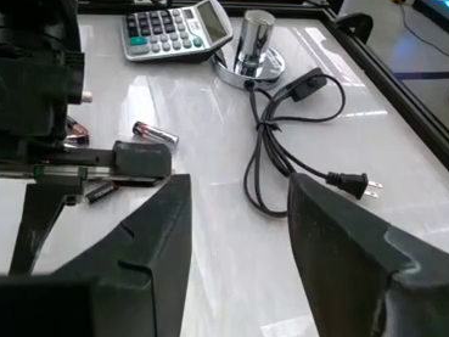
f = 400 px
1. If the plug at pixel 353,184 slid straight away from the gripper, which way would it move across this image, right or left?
right
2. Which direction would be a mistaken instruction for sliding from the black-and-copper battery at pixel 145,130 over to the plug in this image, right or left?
left
